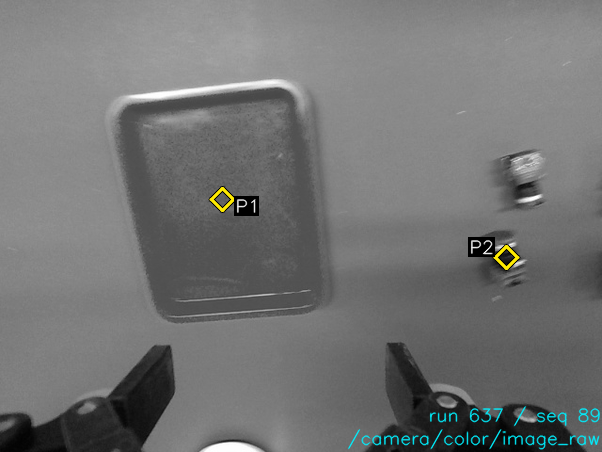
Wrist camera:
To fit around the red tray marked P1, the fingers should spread two hundred seventy-seven millimetres.
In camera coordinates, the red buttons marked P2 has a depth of five hundred twenty-five millimetres.
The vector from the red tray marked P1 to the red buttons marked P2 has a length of four hundred twenty-one millimetres.
